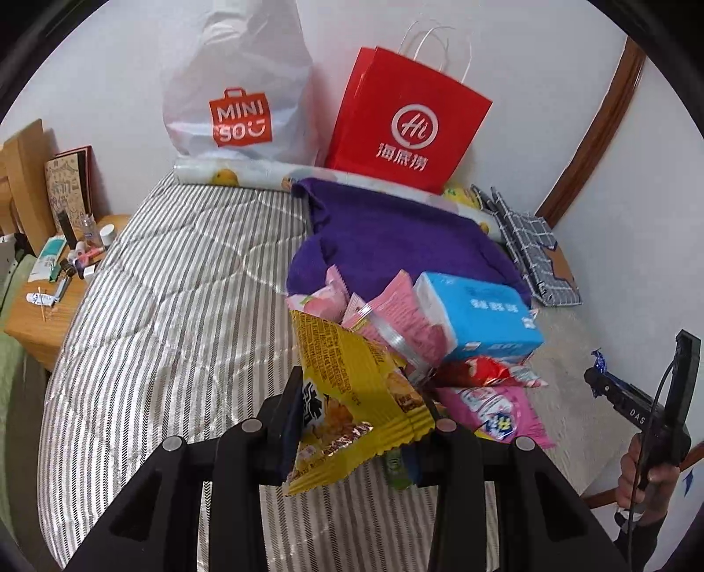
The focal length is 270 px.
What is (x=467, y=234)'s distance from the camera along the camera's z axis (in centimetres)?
46.4

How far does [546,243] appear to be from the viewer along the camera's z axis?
1.844 feet

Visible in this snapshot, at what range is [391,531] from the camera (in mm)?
142

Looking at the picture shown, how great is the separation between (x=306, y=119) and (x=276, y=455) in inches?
16.93

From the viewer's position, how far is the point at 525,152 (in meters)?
0.514

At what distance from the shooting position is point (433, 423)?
0.240ft

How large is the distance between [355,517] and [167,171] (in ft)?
2.203

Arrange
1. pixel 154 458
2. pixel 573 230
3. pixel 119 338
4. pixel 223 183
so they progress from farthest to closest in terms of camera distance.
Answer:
pixel 573 230, pixel 223 183, pixel 119 338, pixel 154 458

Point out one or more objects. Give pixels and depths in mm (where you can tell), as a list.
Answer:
- red packet (475, 370): 202 mm
- striped bed cover (176, 330): 196 mm
- red paper bag (409, 115): 362 mm
- purple towel (396, 238): 386 mm
- wooden nightstand (35, 323)
- yellow snack packet (352, 387): 85 mm

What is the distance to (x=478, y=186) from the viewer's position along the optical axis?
0.607 m

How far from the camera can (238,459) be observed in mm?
59

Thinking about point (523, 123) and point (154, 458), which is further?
point (523, 123)

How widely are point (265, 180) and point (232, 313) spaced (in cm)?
23.5

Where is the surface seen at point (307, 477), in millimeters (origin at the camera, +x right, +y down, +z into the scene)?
(-14, 59, 79)

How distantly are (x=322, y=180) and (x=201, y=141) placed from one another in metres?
0.203

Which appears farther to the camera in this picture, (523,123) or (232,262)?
(523,123)

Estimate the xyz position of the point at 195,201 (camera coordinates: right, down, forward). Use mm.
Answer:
(-213, -146, 315)

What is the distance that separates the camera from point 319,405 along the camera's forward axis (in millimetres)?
86
